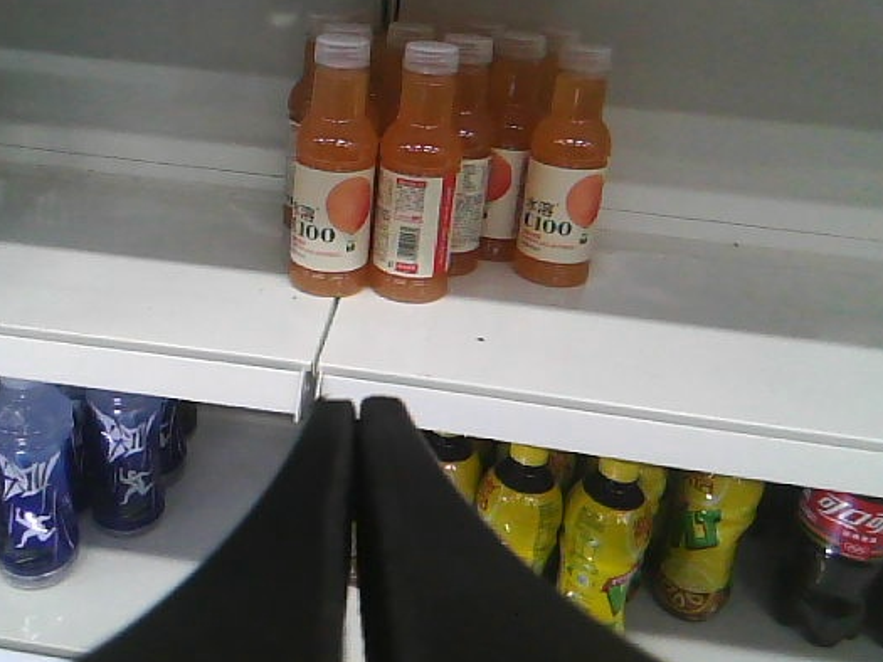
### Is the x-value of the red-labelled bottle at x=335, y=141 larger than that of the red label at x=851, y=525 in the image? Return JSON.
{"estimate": "no"}

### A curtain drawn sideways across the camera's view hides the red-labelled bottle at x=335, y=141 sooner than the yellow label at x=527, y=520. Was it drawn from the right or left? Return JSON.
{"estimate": "left"}

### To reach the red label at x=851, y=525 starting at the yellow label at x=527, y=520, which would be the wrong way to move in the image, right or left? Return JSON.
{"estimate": "left"}

